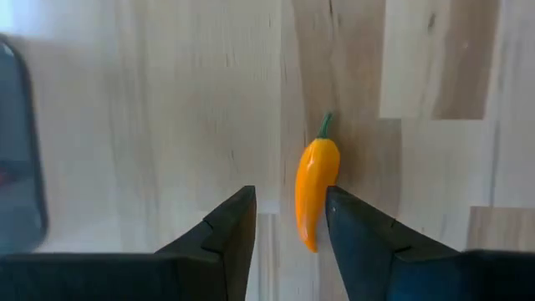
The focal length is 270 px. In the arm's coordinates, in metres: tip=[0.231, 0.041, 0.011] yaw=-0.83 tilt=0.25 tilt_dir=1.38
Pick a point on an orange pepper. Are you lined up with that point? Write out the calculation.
Orange pepper: pixel (316, 191)
Where the gripper would land: (296, 191)
Error right in the image ≈ 0.008 m
Error up in the image ≈ 0.000 m
Image right, in the arm's axes = (cos(yaw), sin(yaw)) = (cos(-0.83), sin(-0.83)) = (0.675, -0.738)
Image up, in the arm's axes = (-sin(yaw), cos(yaw)) = (0.738, 0.675)
Move = error right × image right + error up × image up = 0.008 × (0.675, -0.738) + 0.000 × (0.738, 0.675) = (0.005, -0.006) m
Goal = tip + move = (0.231, 0.041) + (0.005, -0.006) = (0.236, 0.035) m
Distance to move = √(0.005² + (-0.006)²) = 0.008 m
Lined up (within 0.02 m)? 0.008 < 0.02, so yes
